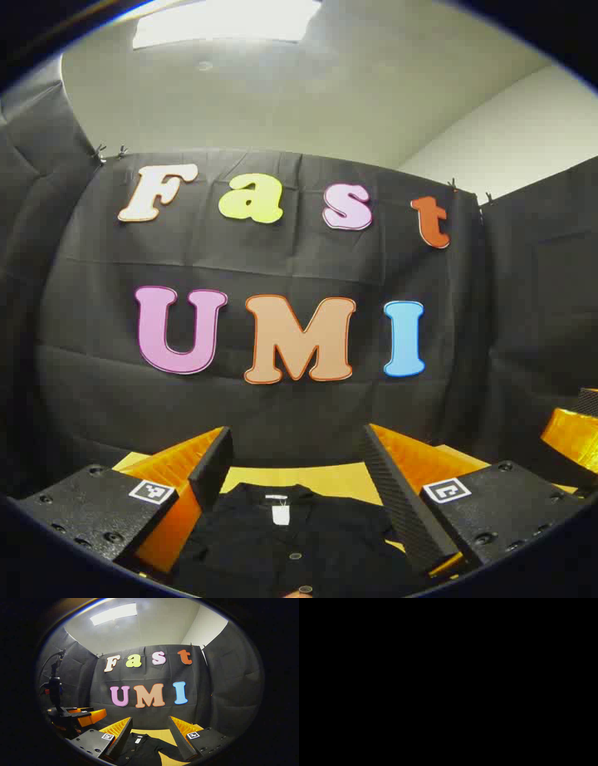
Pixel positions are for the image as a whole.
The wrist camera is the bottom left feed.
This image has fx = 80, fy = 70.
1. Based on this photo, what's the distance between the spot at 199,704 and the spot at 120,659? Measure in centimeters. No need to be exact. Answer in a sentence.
The spot at 199,704 and the spot at 120,659 sit about 133 centimeters from each other.
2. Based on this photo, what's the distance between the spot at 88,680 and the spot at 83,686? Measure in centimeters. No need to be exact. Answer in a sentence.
The spot at 88,680 and the spot at 83,686 sit about 18 centimeters from each other.
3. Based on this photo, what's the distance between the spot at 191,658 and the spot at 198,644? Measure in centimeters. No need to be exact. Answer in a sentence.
The spot at 191,658 and the spot at 198,644 sit about 64 centimeters from each other.
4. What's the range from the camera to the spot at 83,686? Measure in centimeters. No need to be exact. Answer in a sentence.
The spot at 83,686 is at a depth of 80 centimeters.
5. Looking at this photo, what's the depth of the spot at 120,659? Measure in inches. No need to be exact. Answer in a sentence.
Along the camera's viewing axis, the spot at 120,659 is 42 inches out.
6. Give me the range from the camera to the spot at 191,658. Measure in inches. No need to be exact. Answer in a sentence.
The spot at 191,658 sits 36 inches from the camera.
